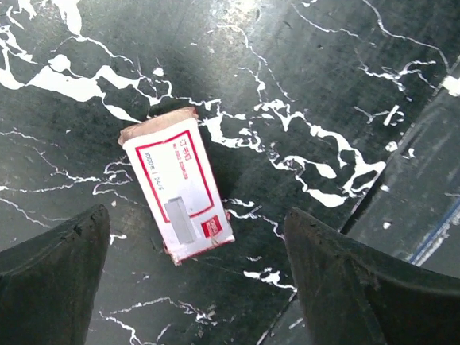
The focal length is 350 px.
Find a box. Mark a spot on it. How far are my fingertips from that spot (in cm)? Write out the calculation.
Where the fingertips would meet: at (195, 212), depth ≈ 14.9 cm
Box: at (161, 143), depth ≈ 15.0 cm
Ahead = object depth − fingertip depth = 15.0 − 14.9 = 0.1 cm
Right of the fingertips ≈ -1.5 cm
Down from the fingertips ≈ -3.0 cm
Distance = √(ahead² + right² + down²) = √(0.1² + (-1.5)² + (-3.0)²) = 3.4 cm
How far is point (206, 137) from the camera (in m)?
0.177
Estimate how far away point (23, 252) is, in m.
0.091
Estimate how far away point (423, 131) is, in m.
0.204
